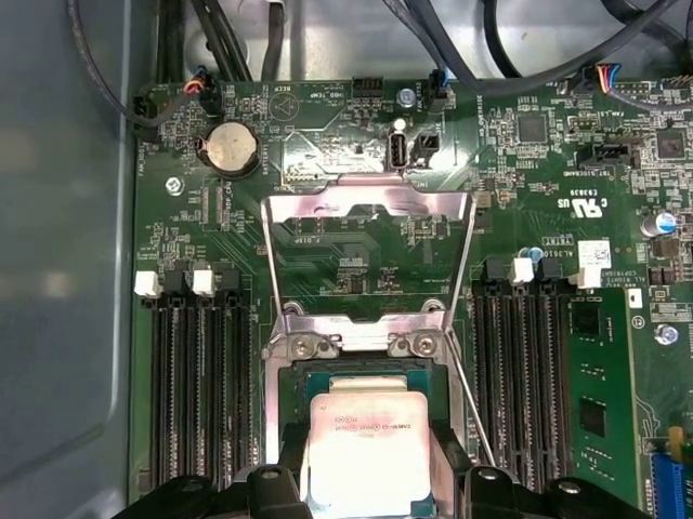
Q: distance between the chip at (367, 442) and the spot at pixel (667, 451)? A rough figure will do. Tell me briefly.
Just about 118 mm.
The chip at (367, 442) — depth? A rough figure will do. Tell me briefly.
It's 152 mm away.
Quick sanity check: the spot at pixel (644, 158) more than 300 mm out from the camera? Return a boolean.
False
